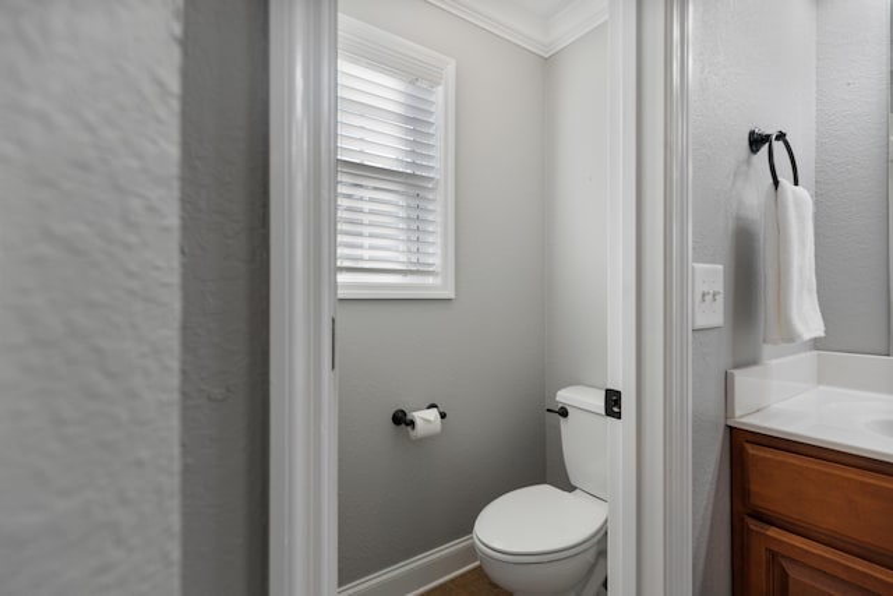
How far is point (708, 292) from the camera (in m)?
0.950
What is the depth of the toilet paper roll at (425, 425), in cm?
161.4
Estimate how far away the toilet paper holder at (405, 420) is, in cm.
163.0
